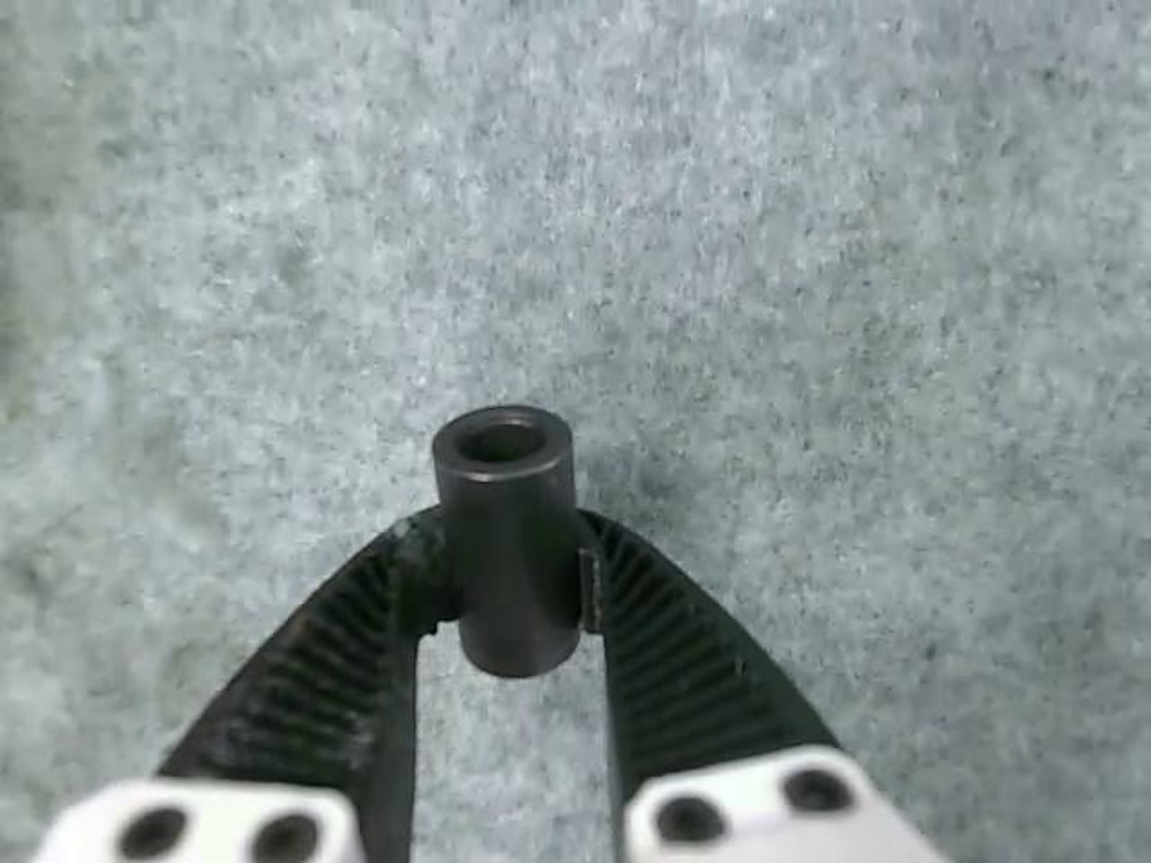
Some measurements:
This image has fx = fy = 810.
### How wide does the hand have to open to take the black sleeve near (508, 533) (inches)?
0.8 in

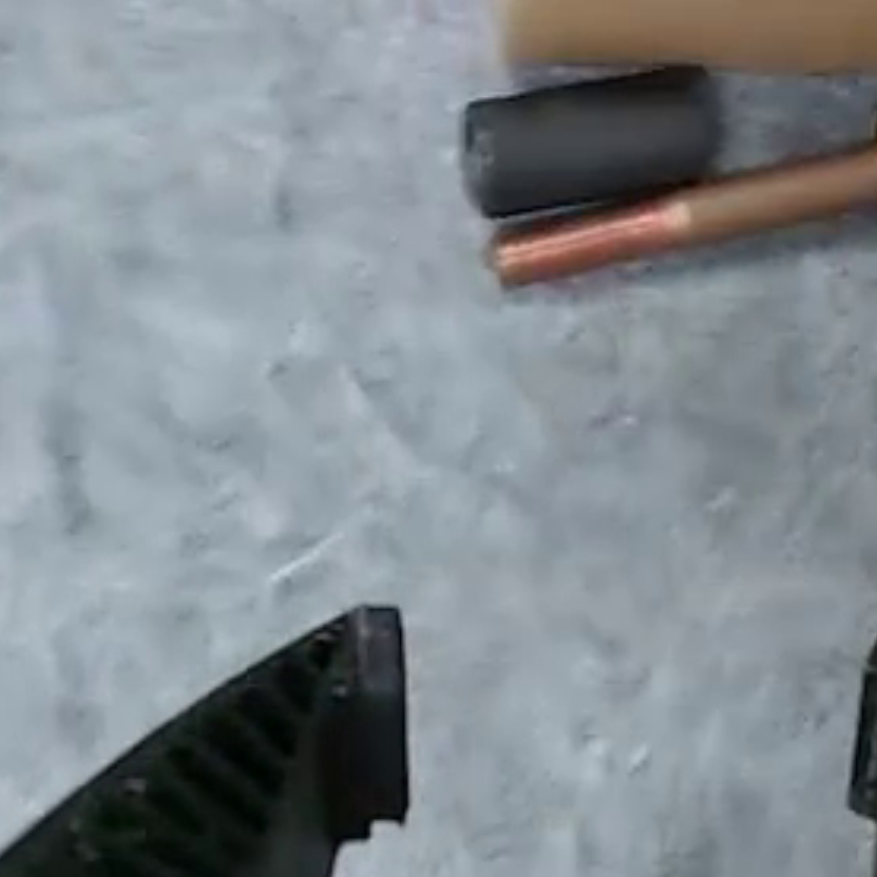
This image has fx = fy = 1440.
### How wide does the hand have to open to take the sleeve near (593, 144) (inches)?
0.8 in

